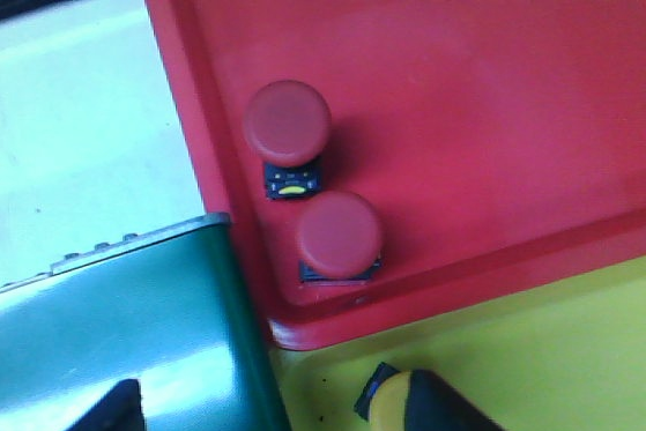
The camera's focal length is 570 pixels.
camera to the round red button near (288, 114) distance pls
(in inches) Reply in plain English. The round red button near (288, 114) has a depth from the camera of 9.6 inches.
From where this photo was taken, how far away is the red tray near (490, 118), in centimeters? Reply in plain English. Measured from the camera, the red tray near (490, 118) is 31.7 centimeters away.
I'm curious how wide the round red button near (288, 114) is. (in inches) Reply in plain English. The round red button near (288, 114) has a width of 1.4 inches.
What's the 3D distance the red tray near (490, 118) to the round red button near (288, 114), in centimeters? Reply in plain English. The Euclidean distance from the red tray near (490, 118) to the round red button near (288, 114) measures 13.6 centimeters.
